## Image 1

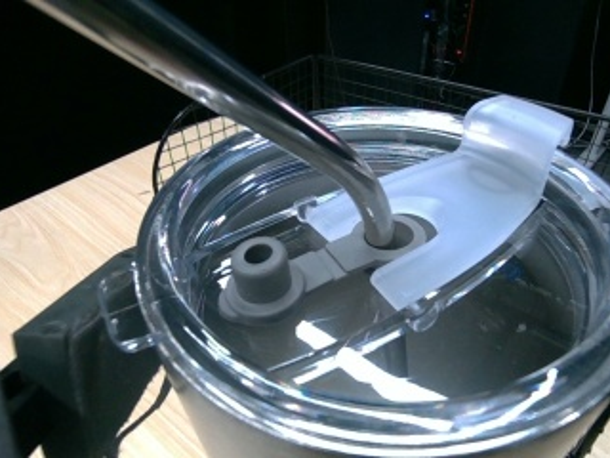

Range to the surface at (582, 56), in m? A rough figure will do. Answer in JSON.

{"answer_m": 1.6}

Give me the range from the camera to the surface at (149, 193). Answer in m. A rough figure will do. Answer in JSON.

{"answer_m": 0.5}

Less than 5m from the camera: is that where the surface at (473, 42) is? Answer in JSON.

{"answer": true}

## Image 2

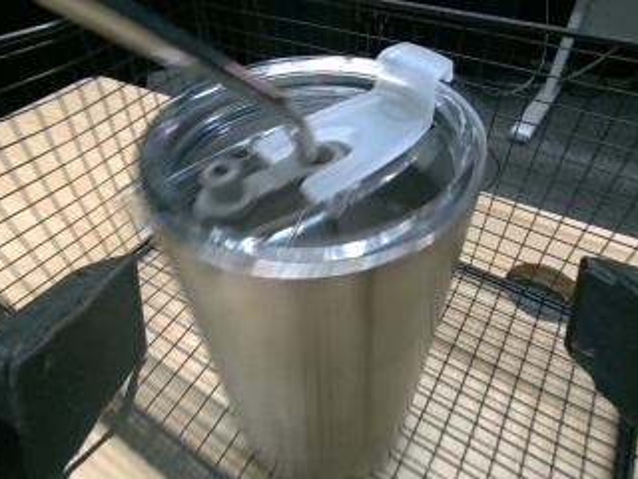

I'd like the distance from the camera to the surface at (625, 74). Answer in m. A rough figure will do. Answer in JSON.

{"answer_m": 1.8}

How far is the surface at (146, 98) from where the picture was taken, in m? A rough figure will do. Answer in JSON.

{"answer_m": 0.5}

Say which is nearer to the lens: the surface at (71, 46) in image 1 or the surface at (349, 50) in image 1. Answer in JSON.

{"answer": "surface at (71, 46) in image 1"}

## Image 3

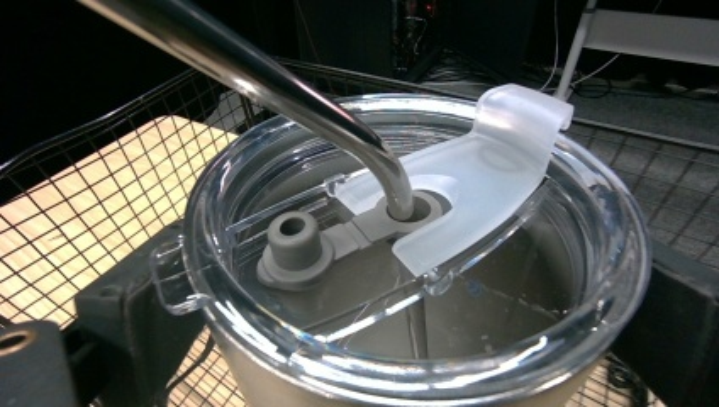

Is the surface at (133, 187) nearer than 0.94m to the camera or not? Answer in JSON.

{"answer": true}

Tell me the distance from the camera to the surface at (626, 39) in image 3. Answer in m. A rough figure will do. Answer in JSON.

{"answer_m": 1.5}

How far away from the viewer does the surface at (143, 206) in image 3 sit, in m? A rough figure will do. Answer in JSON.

{"answer_m": 0.4}

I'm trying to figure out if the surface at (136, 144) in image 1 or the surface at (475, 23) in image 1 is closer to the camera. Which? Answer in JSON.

{"answer": "surface at (136, 144) in image 1"}

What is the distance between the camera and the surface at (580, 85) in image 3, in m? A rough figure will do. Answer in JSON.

{"answer_m": 1.8}

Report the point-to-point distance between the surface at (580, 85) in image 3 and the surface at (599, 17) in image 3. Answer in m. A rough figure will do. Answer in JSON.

{"answer_m": 0.4}

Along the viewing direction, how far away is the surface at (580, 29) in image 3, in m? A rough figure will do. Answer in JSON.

{"answer_m": 1.5}

